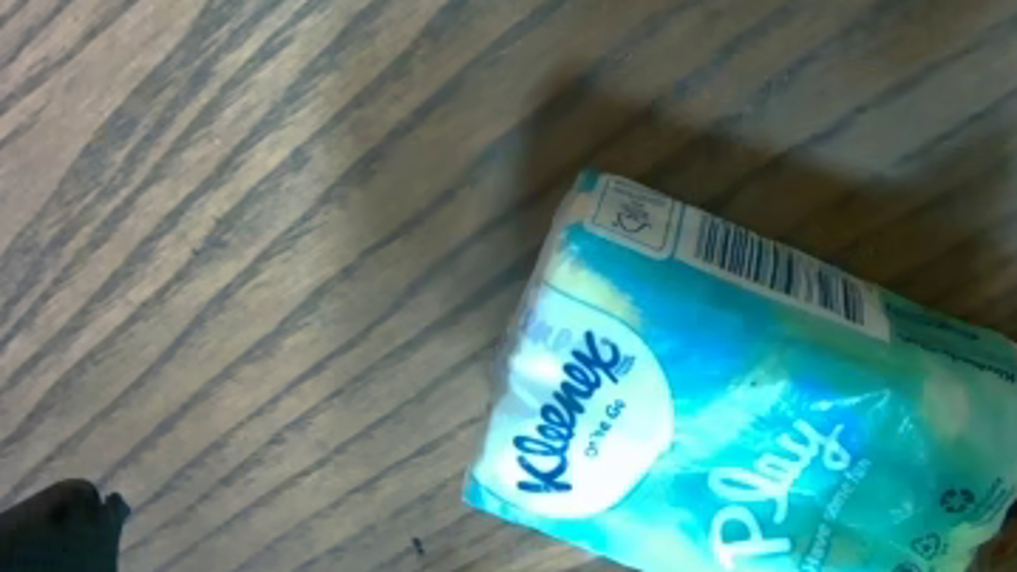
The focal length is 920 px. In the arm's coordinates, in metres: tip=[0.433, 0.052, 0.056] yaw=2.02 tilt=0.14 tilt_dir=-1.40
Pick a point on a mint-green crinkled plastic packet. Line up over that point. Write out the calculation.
Mint-green crinkled plastic packet: at (766, 431)
Going straight down, the gripper lands at: (625, 386)
Offset right in the picture ≈ 0.018 m
Offset up in the picture ≈ -0.006 m
Picture right, in the arm's axes = (cos(yaw), sin(yaw)) = (cos(2.02), sin(2.02)) = (-0.434, 0.901)
Picture up, in the arm's axes = (-sin(yaw), cos(yaw)) = (-0.901, -0.434)
Move = offset right * picture right + offset up * picture up = 0.018 * (-0.434, 0.901) + (-0.006) * (-0.901, -0.434) = (-0.002, 0.019) m
Target = tip + move = (0.433, 0.052) + (-0.002, 0.019) = (0.431, 0.071) m
Distance to move = sqrt((-0.002)^2 + 0.019^2) = 0.019 m
Lined up already (within 0.02 m)? 0.019 < 0.02, so yes
